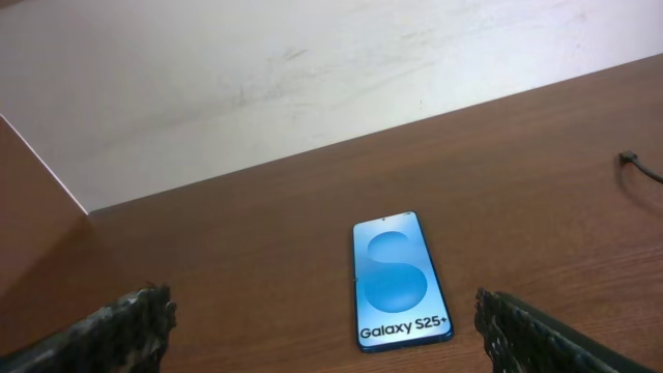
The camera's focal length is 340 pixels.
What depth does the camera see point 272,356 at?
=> 28.4 centimeters.
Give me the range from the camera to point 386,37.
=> 54.1 centimeters.
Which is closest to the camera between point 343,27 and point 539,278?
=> Point 539,278.
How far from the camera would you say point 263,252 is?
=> 41.1 centimeters.
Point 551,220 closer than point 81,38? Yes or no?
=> Yes.
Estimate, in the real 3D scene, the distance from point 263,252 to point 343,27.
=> 36.9 centimeters.
